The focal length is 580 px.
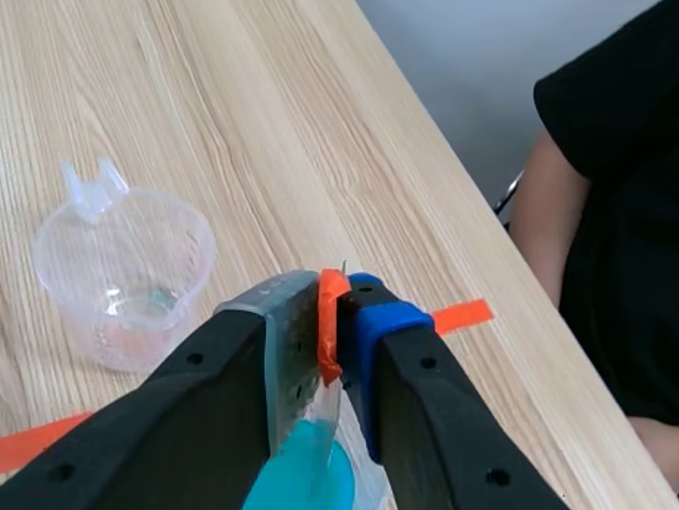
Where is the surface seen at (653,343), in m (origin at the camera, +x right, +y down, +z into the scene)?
(0.326, 0.091, 0.569)

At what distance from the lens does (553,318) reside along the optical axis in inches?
18.97

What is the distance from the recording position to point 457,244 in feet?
1.66

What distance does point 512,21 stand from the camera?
0.81 metres

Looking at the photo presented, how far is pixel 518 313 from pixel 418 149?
19.2 centimetres

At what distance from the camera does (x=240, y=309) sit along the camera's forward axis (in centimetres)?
10.6

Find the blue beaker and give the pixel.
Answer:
(300, 496)

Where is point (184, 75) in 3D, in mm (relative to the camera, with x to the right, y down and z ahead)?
(-141, -164, 547)

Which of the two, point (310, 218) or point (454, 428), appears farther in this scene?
point (310, 218)

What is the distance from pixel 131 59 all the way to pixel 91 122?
8.9 centimetres

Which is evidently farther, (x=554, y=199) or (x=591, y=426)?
(x=554, y=199)

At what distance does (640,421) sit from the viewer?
592mm

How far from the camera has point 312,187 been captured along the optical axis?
0.50 m

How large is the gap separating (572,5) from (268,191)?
54.7cm

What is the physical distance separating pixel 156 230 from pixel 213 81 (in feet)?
0.76

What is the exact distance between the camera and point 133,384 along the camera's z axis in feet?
1.22

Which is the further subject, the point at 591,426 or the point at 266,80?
the point at 266,80

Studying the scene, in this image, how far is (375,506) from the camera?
10.90 inches

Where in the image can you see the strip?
(321, 410)
